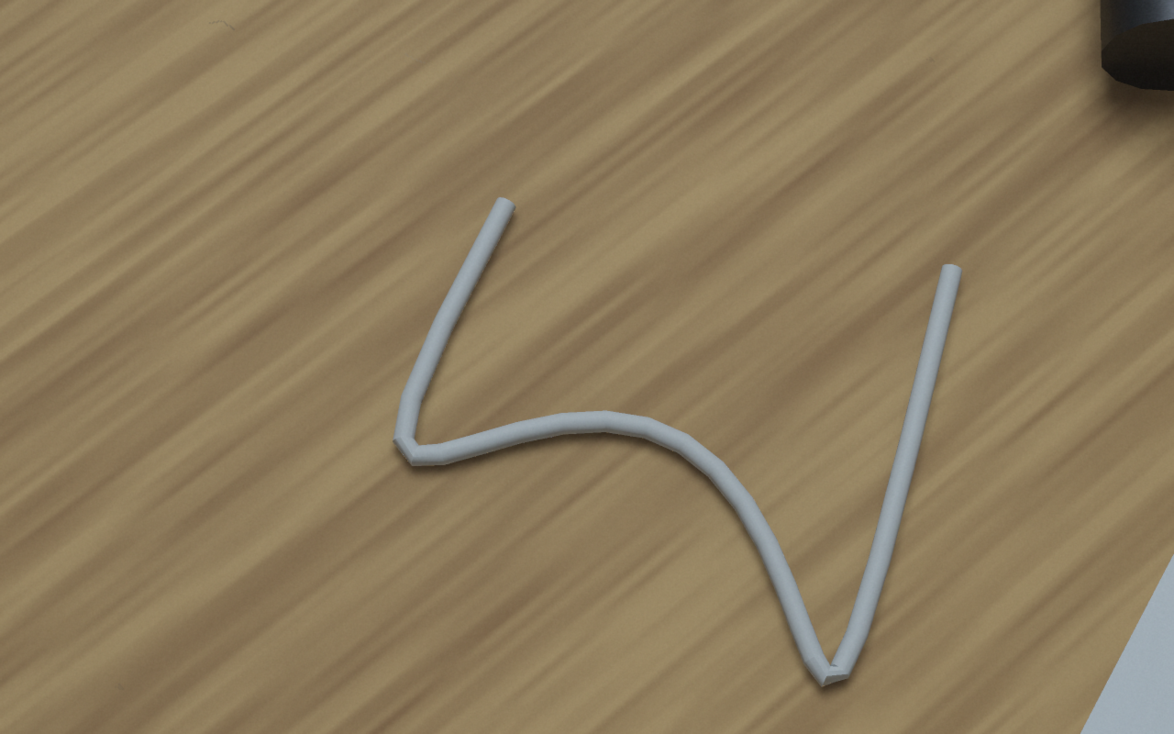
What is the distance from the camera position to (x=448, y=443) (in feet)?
1.355

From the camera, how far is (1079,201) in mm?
439

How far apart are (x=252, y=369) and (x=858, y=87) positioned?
128mm

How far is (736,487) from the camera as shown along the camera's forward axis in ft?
1.349

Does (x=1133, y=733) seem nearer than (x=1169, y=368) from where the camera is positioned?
Yes

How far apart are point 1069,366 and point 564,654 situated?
0.354ft

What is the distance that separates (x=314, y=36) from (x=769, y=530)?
5.19 inches

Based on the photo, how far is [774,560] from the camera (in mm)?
406

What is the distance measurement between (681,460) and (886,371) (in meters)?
0.042

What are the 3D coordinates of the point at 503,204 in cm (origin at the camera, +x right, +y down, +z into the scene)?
(-1.6, -3.0, 43.1)

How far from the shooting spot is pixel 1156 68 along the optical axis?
17.34 inches

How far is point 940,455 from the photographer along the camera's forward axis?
1.373 feet

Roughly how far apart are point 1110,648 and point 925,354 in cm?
6.2

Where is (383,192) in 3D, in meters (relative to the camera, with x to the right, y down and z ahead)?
(-0.038, -0.033, 0.436)

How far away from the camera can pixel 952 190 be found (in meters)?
0.439

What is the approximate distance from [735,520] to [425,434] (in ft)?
0.190

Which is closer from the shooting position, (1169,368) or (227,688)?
(227,688)

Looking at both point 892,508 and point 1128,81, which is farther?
point 1128,81

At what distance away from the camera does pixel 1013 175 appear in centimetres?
44.0

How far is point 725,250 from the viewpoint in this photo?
1.420 feet

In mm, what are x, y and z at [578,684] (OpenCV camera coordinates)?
(-2, 55, 401)
